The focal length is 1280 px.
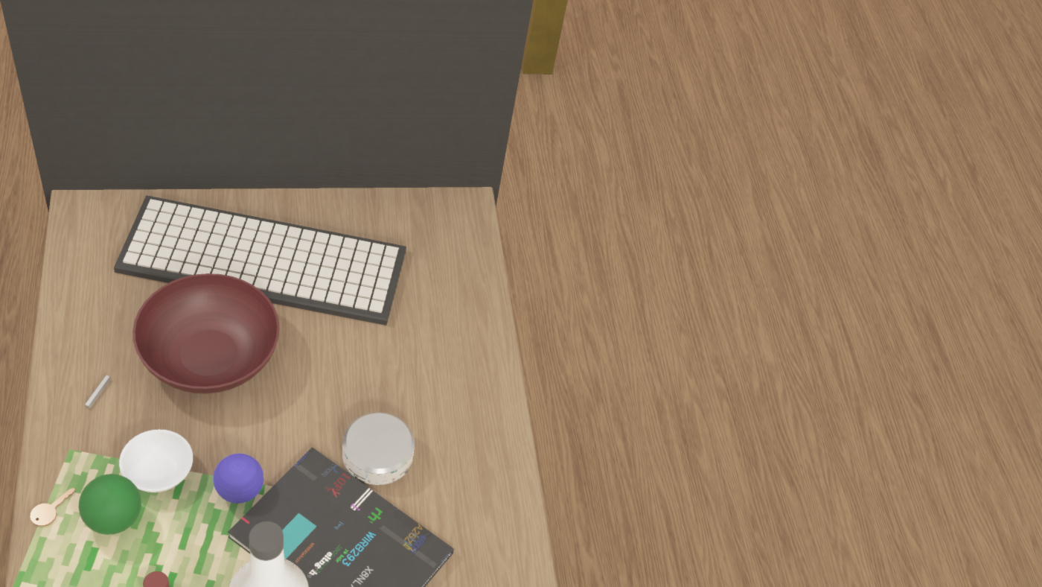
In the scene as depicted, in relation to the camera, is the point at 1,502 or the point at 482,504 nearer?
the point at 482,504

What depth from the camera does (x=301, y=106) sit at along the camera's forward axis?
166.8 cm

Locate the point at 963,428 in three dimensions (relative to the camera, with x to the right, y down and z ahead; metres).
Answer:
(0.898, 0.274, 2.594)

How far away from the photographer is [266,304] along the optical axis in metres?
1.599

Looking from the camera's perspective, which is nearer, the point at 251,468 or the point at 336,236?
the point at 251,468

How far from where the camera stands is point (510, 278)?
2.675m

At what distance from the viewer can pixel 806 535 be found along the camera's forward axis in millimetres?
2390

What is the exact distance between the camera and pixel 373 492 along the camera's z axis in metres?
1.496

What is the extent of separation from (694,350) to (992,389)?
63.4cm

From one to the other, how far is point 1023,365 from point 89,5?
2.053 m

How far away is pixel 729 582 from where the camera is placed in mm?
2308

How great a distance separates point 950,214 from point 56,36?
83.77 inches

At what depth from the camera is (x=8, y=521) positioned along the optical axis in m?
2.192

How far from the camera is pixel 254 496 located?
1459 mm

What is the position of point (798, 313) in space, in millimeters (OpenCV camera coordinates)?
(592, 42, 2724)

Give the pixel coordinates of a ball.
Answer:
[109, 504]

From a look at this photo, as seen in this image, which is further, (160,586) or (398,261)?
(398,261)

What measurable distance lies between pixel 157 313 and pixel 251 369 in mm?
139
